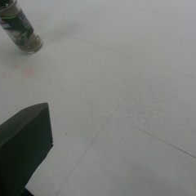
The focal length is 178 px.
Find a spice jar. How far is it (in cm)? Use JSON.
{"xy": [17, 28], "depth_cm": 25.7}
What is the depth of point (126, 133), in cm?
19.4
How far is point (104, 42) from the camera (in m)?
0.282
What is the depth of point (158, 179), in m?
0.165
